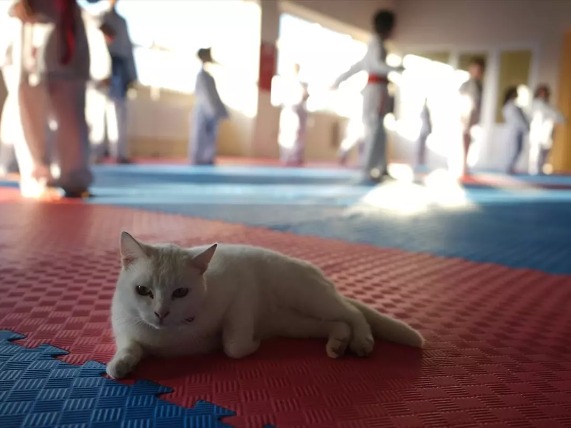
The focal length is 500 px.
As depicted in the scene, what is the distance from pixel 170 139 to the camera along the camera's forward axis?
34.1 feet

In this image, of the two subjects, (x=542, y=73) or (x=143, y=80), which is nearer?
(x=143, y=80)

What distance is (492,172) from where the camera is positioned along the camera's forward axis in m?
10.9

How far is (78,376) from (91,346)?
0.18 metres

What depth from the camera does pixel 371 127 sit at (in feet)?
18.8

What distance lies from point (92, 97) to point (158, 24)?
256 cm

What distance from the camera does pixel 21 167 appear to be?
364cm

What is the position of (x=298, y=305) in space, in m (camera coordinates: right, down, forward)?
(0.04, 0.24, 1.31)

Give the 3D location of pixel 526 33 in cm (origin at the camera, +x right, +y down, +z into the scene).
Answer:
(635, -475, 1307)

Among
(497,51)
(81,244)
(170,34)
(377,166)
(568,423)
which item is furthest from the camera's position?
(497,51)

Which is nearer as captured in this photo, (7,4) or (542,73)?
(7,4)

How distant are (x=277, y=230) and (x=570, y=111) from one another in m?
13.5

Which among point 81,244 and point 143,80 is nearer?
point 81,244

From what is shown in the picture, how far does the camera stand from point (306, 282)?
130 centimetres

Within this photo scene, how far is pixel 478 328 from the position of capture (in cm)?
152

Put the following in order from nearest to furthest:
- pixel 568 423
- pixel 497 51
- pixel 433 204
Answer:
1. pixel 568 423
2. pixel 433 204
3. pixel 497 51

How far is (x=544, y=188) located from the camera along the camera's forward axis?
680 centimetres

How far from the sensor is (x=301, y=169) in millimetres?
8950

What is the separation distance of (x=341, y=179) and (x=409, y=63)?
9.14 metres

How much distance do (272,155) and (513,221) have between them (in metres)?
8.65

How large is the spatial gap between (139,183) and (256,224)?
89.3 inches

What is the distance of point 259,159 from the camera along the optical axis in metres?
11.5

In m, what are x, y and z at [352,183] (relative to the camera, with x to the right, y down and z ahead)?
(0.86, -0.39, 6.36)
